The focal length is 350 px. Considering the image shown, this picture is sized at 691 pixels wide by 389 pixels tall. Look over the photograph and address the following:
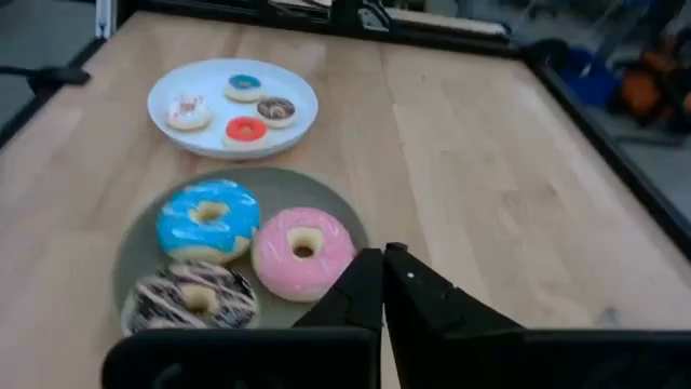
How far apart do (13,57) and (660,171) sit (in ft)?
11.505

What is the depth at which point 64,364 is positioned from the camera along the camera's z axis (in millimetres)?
224

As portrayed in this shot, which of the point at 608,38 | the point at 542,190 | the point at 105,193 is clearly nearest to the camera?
the point at 105,193

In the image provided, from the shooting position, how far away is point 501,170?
432 mm

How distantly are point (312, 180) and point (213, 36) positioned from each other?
0.378 meters

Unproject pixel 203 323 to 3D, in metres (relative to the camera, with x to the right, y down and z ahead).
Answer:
(-0.088, 0.078, 0.211)

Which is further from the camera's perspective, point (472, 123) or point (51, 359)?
point (472, 123)

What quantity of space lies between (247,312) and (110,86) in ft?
1.220

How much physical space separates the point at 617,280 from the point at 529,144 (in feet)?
0.689

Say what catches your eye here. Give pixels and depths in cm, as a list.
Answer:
- pink donut [305, 251]: 28.2 cm

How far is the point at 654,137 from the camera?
6.826 ft

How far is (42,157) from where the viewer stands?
340 millimetres

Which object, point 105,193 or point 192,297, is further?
point 105,193

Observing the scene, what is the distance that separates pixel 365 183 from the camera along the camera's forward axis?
0.381 meters

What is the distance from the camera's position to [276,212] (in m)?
0.324

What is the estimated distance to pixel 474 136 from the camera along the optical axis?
474 mm

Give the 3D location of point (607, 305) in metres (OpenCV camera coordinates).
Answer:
(0.237, 0.100, 0.316)

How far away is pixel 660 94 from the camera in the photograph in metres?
2.029
